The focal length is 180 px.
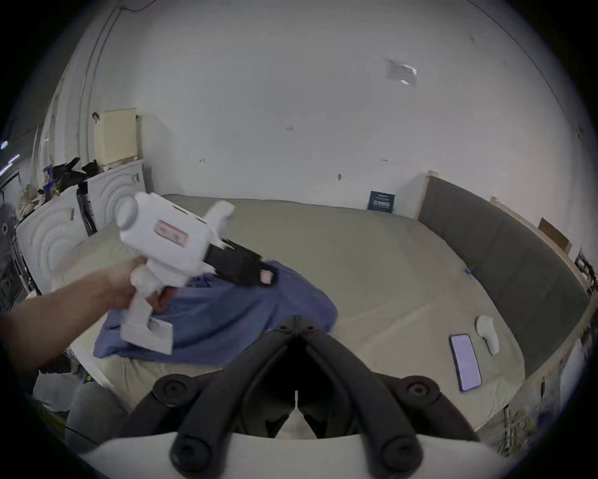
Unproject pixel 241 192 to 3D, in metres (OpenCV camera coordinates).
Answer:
(-0.406, -0.336, 1.178)

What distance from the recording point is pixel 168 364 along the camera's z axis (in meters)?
0.23

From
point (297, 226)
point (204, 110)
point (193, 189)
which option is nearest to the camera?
point (297, 226)

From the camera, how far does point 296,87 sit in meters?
0.81

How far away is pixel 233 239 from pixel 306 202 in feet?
2.12

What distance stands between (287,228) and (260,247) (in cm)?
19.0

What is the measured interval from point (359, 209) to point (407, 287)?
0.72 metres

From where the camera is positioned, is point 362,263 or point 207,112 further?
point 207,112

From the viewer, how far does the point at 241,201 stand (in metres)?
1.08

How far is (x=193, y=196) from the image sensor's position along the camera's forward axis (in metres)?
1.18

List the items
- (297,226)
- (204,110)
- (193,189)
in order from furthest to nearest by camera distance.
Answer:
(193,189) > (204,110) > (297,226)

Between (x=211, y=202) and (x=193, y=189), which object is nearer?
(x=211, y=202)

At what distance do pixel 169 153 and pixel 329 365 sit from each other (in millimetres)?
1657

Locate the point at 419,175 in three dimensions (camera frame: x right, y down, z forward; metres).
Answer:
(0.799, -0.431, 0.952)

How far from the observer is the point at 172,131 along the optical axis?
98.5cm

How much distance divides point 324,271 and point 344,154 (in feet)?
2.61

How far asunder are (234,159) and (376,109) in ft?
3.19

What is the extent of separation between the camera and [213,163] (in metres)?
1.10

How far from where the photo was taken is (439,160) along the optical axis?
0.87m

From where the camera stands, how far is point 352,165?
100.9 centimetres

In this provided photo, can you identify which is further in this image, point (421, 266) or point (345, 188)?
point (345, 188)

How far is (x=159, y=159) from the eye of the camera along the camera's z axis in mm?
1103

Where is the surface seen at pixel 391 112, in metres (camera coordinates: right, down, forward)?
(0.566, -0.775, 0.800)
